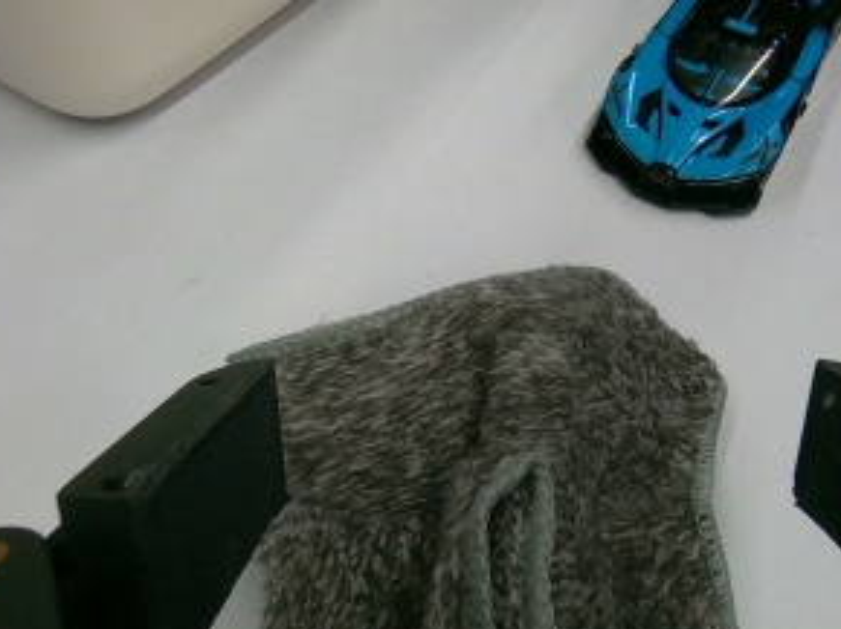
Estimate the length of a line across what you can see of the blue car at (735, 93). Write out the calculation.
Physical size ≈ 6.5 cm
Edge pixels: (637, 46), (794, 121)
Apparent size = √((794 - 637)² + (121 - 46)²) = 174 px
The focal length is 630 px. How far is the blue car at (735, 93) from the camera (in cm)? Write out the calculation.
Distance from the camera = focal length · physical size / apparent size = 630 · 6.5 / 174 = 23.5 cm
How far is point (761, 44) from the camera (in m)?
0.235
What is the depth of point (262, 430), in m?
0.087
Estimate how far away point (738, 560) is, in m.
0.169
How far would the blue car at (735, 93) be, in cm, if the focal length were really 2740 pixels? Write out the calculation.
Distance from the camera = focal length · physical size / apparent size = 2740 · 6.5 / 174 = 102.4 cm
